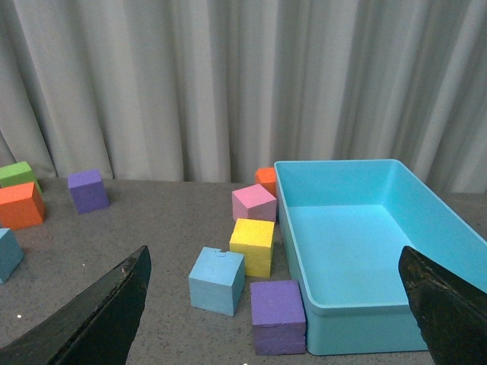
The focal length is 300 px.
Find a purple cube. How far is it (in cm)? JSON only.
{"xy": [278, 311], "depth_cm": 33.9}
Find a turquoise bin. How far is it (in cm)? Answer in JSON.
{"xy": [351, 214], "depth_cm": 59.4}
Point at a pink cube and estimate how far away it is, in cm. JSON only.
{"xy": [253, 201], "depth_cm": 52.3}
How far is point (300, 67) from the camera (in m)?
0.629
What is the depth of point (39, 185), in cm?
70.3
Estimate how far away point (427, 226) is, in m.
0.476
